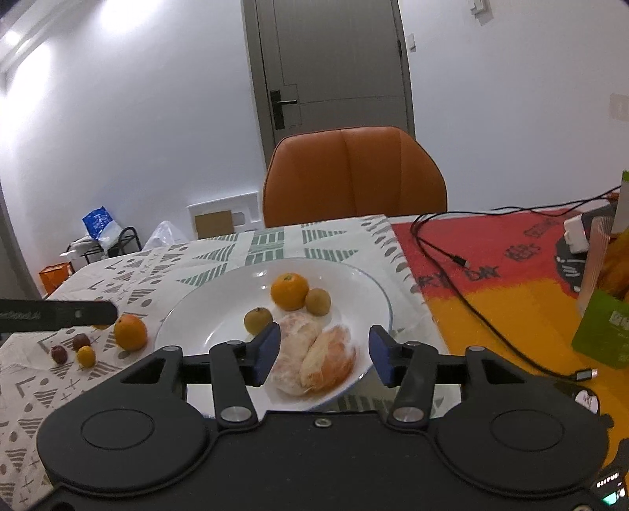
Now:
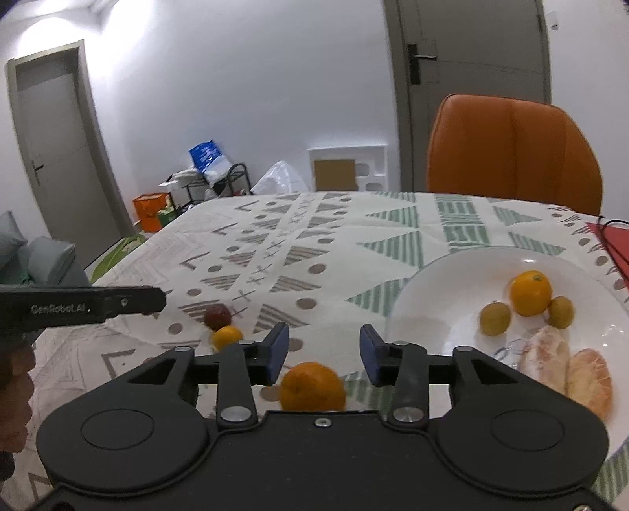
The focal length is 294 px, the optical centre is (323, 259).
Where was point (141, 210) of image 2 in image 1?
[47, 282]
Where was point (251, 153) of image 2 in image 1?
[140, 216]
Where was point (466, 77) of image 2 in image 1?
[327, 114]
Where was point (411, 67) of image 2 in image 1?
[275, 113]
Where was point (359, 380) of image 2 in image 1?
hidden
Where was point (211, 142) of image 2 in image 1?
[102, 209]
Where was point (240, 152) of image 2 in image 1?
[130, 215]
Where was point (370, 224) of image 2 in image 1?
[193, 265]
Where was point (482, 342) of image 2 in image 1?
[245, 334]
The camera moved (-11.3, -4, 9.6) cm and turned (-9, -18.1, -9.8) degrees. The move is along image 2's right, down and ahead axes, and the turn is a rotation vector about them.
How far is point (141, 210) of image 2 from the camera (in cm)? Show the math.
In image 1: (47, 282)
Lens distortion: too large to triangulate
Depth ≈ 221.0 cm
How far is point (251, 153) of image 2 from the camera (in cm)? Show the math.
In image 1: (140, 216)
Lens distortion: too large to triangulate
Depth ≈ 179.0 cm
